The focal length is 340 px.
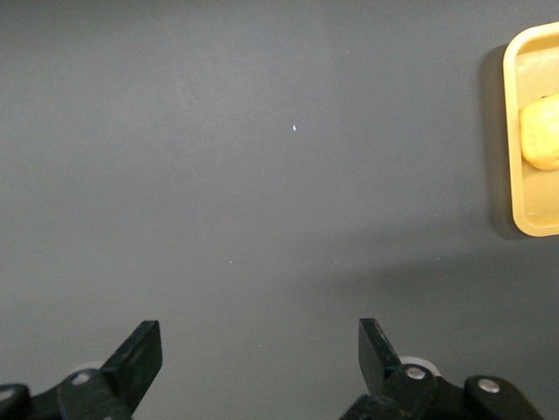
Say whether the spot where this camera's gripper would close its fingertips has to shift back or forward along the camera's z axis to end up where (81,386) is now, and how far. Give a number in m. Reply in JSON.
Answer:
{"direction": "back", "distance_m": 0.063}

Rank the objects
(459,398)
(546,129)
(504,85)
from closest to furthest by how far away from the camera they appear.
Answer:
(459,398), (546,129), (504,85)

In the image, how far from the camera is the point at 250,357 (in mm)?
543

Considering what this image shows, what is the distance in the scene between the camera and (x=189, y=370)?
556 mm

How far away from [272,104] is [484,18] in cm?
29.3

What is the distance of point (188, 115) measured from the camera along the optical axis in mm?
481

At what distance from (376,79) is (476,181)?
0.651 ft

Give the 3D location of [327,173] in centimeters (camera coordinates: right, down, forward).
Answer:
(6.4, -5.7, 48.2)

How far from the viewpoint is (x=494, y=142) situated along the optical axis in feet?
1.502

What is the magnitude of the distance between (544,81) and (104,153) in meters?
0.614

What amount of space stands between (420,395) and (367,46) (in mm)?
453

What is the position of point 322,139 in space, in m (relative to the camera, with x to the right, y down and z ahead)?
(0.057, -0.104, 0.474)

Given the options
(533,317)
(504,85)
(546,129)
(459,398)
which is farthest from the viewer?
(533,317)

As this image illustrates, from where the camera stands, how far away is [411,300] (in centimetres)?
50.7

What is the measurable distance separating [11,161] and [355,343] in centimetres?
59.8

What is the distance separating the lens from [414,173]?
473mm

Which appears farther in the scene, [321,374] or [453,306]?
[321,374]

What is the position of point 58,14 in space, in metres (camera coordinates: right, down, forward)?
(-0.313, -0.278, 0.469)

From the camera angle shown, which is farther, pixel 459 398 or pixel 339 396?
pixel 339 396

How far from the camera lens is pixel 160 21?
0.462m

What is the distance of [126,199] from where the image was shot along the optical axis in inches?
20.11

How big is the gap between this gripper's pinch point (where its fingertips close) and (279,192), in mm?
341

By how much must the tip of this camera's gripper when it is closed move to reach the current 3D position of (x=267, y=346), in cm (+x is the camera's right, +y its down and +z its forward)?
(-1.3, 14.9, 37.3)

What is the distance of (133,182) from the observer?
1.657 feet

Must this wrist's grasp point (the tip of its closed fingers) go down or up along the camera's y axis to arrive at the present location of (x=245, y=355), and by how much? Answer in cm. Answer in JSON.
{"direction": "down", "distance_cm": 16.6}

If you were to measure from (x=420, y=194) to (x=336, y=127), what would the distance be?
0.499ft
